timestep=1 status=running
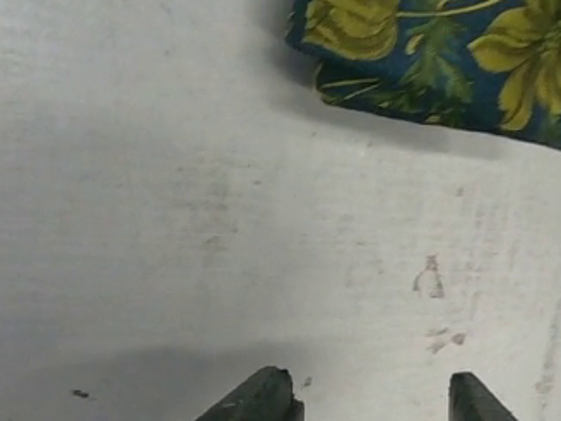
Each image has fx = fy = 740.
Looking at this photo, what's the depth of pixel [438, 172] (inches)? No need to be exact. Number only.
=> 8
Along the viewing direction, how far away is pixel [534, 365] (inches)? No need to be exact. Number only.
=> 10
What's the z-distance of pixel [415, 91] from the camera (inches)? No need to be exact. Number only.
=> 7
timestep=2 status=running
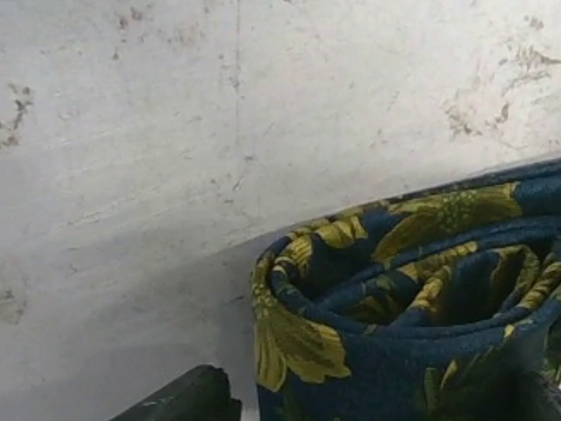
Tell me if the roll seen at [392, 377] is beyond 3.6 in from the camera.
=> Yes.
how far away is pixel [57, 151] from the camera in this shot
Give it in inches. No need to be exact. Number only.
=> 6
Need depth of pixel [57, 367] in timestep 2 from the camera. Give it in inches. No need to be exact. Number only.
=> 6
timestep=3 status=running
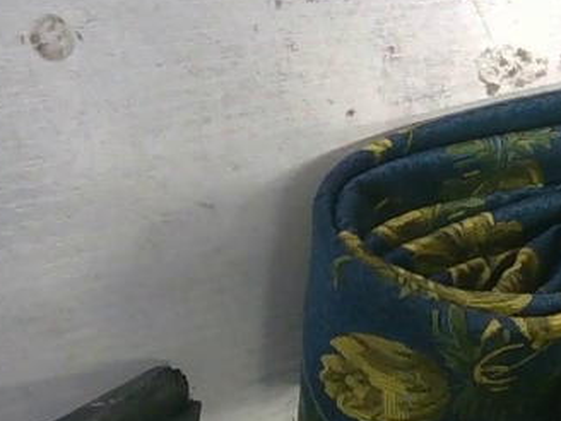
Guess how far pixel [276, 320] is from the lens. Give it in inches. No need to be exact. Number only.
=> 6
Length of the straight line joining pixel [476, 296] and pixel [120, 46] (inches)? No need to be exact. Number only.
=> 3
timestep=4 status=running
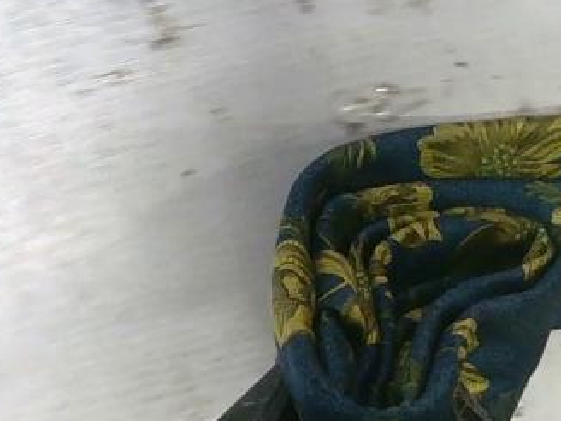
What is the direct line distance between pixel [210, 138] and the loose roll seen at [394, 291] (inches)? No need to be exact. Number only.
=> 2
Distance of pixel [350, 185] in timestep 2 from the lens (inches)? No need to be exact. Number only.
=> 7
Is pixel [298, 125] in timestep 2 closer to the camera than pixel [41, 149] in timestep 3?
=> No.
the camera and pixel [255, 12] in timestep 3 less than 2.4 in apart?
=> No.
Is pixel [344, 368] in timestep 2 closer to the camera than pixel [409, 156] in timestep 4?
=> Yes.
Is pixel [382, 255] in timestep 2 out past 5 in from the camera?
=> Yes.
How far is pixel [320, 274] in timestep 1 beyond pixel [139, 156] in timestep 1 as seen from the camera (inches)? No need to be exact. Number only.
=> 1
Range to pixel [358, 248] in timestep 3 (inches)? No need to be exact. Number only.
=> 5
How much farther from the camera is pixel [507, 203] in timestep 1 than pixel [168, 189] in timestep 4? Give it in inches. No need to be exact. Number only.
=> 2
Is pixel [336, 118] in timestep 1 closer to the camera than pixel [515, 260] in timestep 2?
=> No.
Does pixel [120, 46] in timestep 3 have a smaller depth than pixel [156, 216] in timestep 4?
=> Yes.
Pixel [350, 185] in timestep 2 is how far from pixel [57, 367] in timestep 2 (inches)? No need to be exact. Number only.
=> 3
